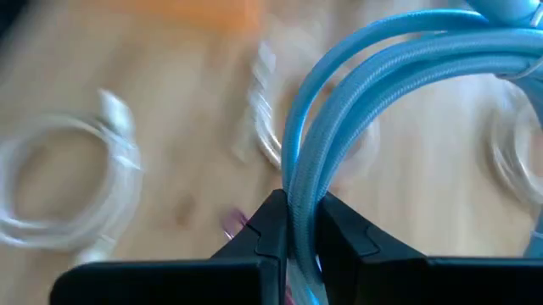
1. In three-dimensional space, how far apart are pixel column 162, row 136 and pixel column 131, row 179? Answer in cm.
~5.6 centimetres.
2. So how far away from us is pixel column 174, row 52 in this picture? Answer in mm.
~342 millimetres.
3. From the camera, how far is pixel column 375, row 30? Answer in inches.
~4.1 inches.
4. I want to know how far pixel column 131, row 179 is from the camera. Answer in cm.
~27.6 centimetres.
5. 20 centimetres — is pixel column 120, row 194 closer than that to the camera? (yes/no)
No.
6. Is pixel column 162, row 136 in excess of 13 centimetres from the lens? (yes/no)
Yes.
